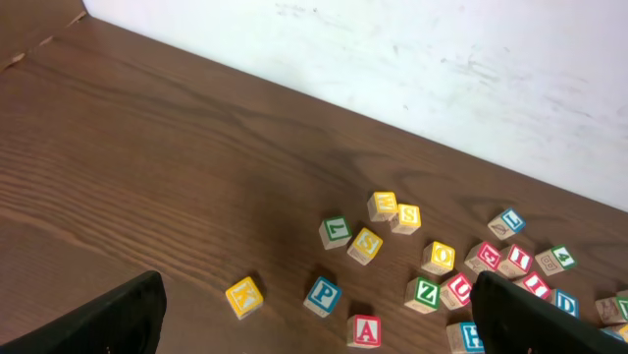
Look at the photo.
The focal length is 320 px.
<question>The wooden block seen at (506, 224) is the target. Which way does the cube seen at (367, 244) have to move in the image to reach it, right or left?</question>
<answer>right</answer>
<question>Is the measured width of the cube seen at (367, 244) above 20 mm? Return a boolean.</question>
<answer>True</answer>
